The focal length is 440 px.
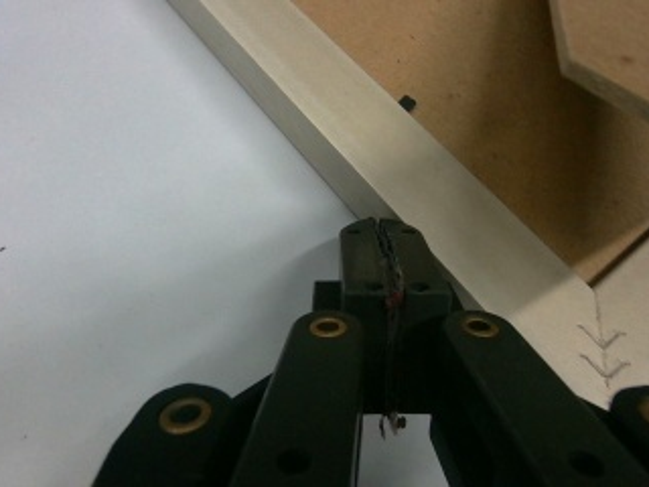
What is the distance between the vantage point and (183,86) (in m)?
0.142

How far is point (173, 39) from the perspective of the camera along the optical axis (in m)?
0.151

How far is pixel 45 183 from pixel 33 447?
0.069 meters

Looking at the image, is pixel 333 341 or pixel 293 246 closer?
pixel 333 341

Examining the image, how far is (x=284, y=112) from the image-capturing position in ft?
0.424

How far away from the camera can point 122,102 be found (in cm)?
13.9

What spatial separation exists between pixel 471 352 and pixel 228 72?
0.396ft

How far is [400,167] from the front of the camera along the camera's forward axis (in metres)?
0.121

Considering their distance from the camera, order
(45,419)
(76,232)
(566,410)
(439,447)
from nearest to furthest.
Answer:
(566,410) < (439,447) < (45,419) < (76,232)

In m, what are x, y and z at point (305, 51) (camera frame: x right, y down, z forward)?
(-0.006, -0.061, 0.140)

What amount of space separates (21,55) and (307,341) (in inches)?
5.78

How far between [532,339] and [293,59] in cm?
10.4

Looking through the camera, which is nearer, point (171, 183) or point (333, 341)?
point (333, 341)

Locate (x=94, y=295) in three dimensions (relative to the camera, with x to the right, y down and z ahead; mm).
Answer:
(-58, 13, 112)

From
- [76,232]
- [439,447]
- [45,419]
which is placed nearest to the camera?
[439,447]

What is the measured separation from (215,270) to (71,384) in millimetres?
41

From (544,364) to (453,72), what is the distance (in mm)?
114

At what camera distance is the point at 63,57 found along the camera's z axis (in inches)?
5.78

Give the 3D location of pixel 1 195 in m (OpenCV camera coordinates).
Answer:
(-0.090, -0.013, 0.124)

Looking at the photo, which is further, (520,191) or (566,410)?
(520,191)

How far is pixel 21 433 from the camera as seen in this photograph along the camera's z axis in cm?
9.8

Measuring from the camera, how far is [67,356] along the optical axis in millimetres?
105

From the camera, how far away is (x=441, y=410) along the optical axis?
73mm
